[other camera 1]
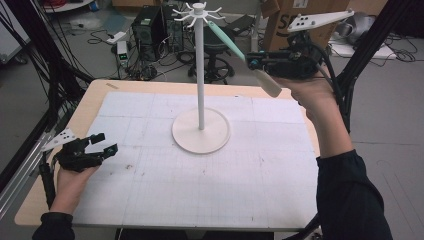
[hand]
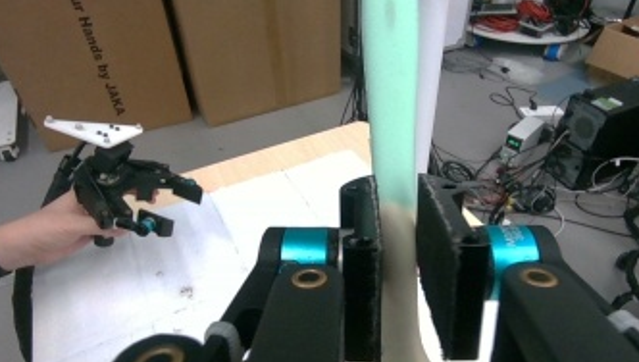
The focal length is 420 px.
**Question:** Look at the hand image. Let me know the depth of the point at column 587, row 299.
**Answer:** 0.06 m

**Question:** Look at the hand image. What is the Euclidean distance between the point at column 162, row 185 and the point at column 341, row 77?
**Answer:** 1.89 m

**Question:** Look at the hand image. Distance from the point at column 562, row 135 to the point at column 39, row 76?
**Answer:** 2.04 m

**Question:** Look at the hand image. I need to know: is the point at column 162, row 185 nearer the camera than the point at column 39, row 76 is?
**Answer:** yes

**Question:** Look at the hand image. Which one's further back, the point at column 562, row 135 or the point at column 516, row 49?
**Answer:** the point at column 516, row 49

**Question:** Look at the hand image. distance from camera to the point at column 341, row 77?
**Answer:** 2.31 m

